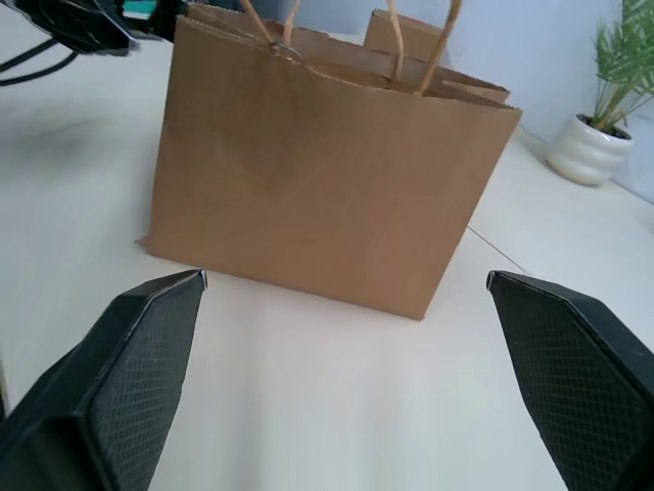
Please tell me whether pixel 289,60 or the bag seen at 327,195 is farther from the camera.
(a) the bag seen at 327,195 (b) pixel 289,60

(a)

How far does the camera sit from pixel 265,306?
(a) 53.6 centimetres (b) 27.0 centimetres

(b)

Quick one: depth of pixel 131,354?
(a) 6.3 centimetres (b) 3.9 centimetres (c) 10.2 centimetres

(a)

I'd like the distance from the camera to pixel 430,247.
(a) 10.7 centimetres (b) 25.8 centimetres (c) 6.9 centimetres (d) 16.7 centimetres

(b)

